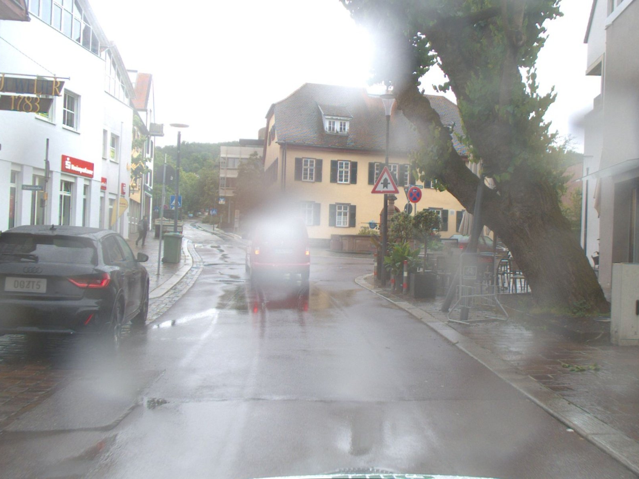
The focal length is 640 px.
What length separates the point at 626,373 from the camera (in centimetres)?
698

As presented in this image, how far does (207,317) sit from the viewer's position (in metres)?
11.1

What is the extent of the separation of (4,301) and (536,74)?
766 centimetres

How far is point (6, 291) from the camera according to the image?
740cm

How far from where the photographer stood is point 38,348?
733 centimetres

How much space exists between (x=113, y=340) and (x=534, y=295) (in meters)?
7.28

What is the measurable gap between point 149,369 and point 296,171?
40.3 meters

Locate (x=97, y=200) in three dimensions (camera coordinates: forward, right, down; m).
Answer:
(31.48, -10.63, -1.79)

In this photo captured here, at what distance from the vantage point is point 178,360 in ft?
25.3

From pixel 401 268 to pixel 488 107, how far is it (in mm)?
6825

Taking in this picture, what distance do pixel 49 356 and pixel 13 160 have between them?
1946 centimetres

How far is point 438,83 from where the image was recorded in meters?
11.1

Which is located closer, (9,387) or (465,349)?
(9,387)

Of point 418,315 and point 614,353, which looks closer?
point 614,353

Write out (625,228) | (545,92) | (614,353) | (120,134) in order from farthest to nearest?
(120,134) → (625,228) → (545,92) → (614,353)

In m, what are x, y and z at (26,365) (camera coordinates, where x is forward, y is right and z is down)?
(7.33, -3.25, 1.33)

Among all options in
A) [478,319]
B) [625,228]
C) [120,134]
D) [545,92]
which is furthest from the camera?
[120,134]

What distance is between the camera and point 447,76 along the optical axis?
11.0m

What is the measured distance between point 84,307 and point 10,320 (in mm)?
757

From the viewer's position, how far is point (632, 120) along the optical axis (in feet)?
52.8

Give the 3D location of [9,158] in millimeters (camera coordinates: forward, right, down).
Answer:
(24180, -11334, -2826)

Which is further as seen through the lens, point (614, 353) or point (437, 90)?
point (437, 90)

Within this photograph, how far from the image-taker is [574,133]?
5578 centimetres
